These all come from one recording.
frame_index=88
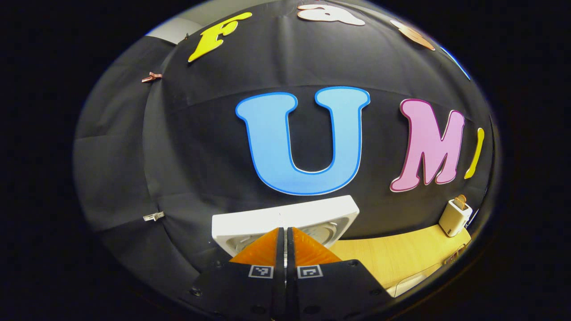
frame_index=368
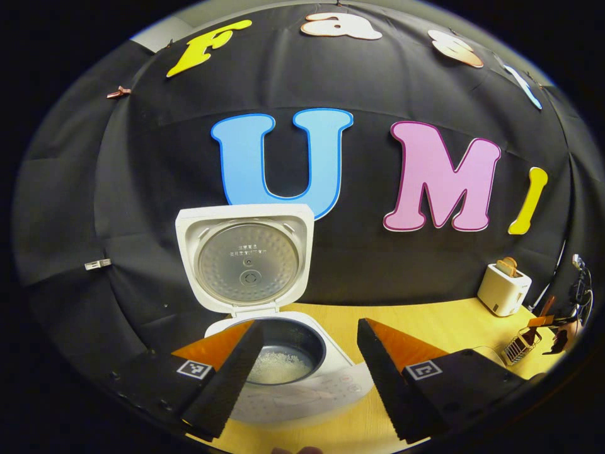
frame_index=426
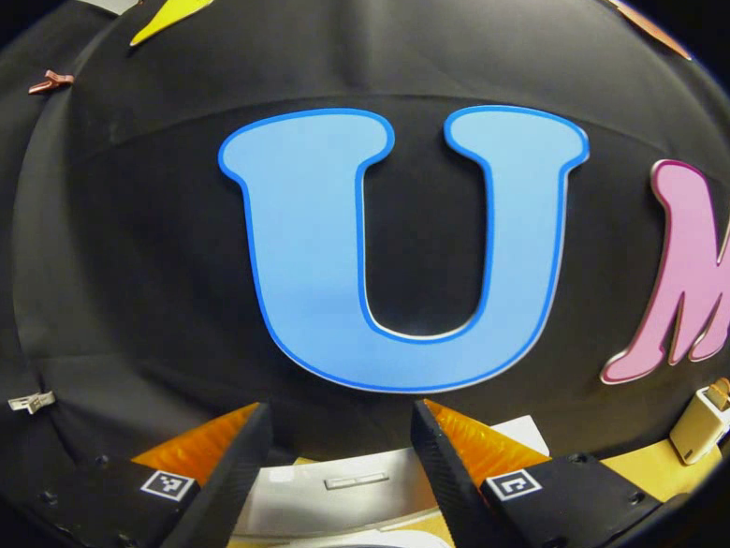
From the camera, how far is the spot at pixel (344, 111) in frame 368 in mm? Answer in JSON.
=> {"value_mm": 375}
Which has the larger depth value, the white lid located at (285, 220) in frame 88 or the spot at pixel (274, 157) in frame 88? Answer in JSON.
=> {"value": "spot at pixel (274, 157) in frame 88"}
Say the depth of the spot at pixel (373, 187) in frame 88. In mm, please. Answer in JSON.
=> {"value_mm": 350}
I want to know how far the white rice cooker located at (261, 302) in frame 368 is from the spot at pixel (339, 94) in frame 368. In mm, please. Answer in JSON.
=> {"value_mm": 554}
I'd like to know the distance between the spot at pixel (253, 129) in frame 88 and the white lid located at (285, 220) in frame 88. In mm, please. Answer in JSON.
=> {"value_mm": 281}
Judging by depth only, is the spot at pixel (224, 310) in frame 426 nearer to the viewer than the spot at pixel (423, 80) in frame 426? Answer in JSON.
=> {"value": false}
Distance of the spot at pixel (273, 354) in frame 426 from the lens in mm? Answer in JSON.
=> {"value_mm": 313}
